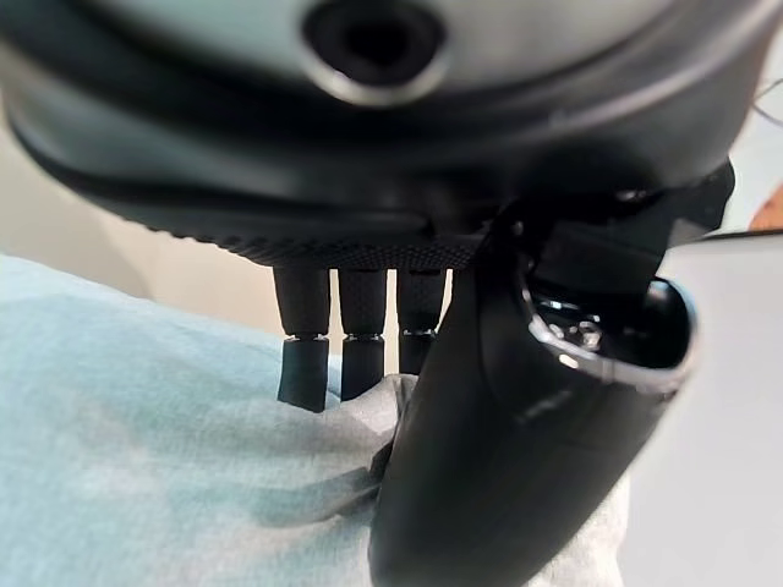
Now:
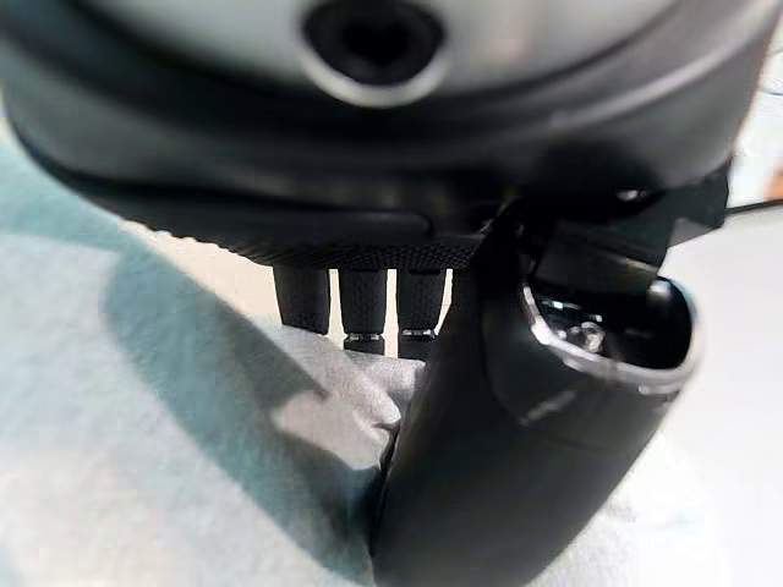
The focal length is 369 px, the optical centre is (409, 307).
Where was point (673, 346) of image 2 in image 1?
on the gripper
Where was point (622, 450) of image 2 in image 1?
on the gripper
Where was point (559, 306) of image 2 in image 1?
on the gripper
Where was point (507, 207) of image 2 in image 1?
on the gripper
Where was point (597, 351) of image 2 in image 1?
on the gripper
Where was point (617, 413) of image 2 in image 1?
on the gripper
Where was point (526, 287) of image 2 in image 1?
on the gripper
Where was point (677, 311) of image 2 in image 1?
on the gripper
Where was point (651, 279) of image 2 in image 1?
on the gripper
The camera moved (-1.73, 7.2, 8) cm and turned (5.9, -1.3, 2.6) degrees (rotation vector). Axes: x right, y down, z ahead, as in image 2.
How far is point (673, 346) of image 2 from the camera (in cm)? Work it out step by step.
In image 1: it moves with the camera, so can't triangulate
Depth ≈ 6.6 cm
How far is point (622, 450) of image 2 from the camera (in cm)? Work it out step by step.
In image 1: it moves with the camera, so can't triangulate
Depth ≈ 6.6 cm
